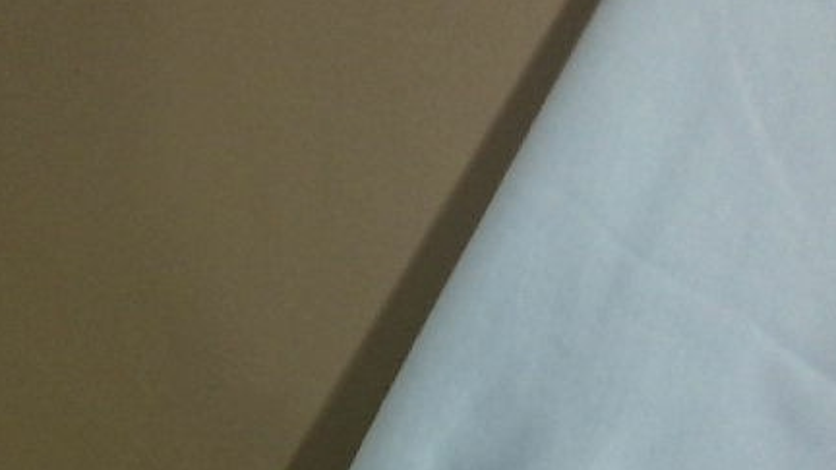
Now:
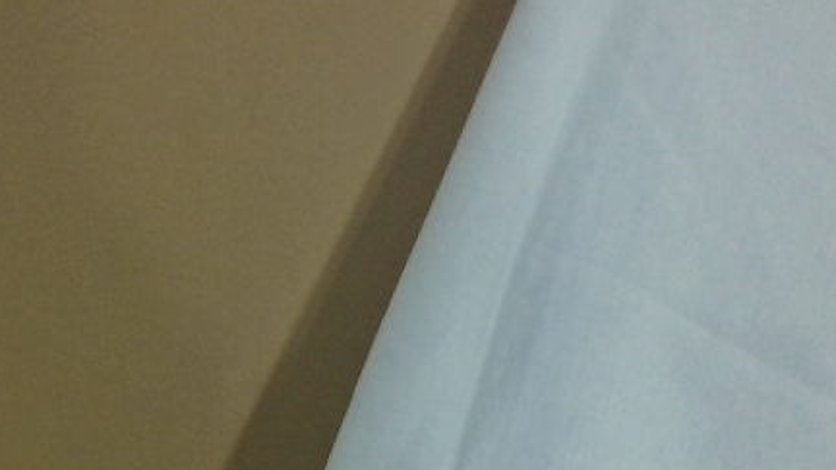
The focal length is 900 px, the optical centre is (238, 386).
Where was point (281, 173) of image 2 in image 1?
[356, 250]
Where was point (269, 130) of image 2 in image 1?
[345, 205]
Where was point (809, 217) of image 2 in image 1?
out of view
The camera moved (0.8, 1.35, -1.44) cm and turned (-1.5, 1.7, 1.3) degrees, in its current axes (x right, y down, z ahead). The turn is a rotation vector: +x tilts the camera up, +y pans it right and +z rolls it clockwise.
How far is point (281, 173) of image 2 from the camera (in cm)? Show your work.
Match in image 1: (356, 250)
Lens distortion: small
With the camera's turn undone = (356, 250) rotated by (1.5, -1.7, -1.3) degrees = (326, 224)
Parallax in y = 224 − 173 = 51 px
Pixels from centre = 224 − 386 = -162 px
Depth = (focal length × move down − pixels from centre × move ahead) ÷ parallax = (900 × 1.35 − (-162) × (-1.44)) ÷ 51 = (1215 − 233.28) ÷ 51 = 981.72 ÷ 51 = 19.2 cm
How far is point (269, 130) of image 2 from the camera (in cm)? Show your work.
Match in image 1: (345, 205)
Lens distortion: small
With the camera's turn undone = (345, 205) rotated by (1.5, -1.7, -1.3) degrees = (314, 179)
Parallax in y = 179 − 130 = 49 px
Pixels from centre = 179 − 386 = -207 px
Depth = (focal length × move down − pixels from centre × move ahead) ÷ parallax = (900 × 1.35 − (-207) × (-1.44)) ÷ 49 = (1215 − 298.08) ÷ 49 = 916.92 ÷ 49 = 18.7 cm
